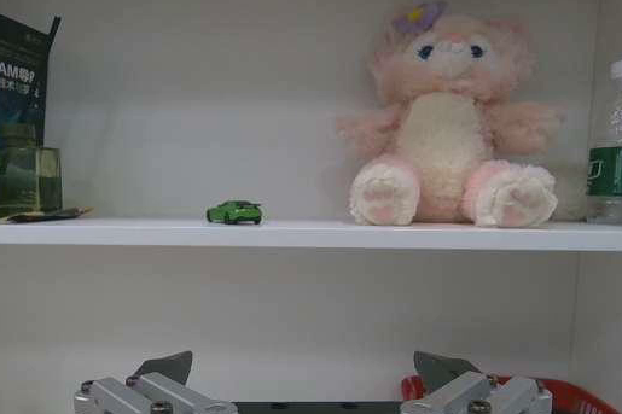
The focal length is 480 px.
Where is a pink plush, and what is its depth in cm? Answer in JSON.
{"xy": [448, 70], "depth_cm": 53.7}
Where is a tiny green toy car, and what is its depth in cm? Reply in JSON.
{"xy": [233, 211], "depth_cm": 48.7}
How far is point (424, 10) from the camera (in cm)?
57.4
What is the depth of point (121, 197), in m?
0.70
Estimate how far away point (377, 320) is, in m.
0.70
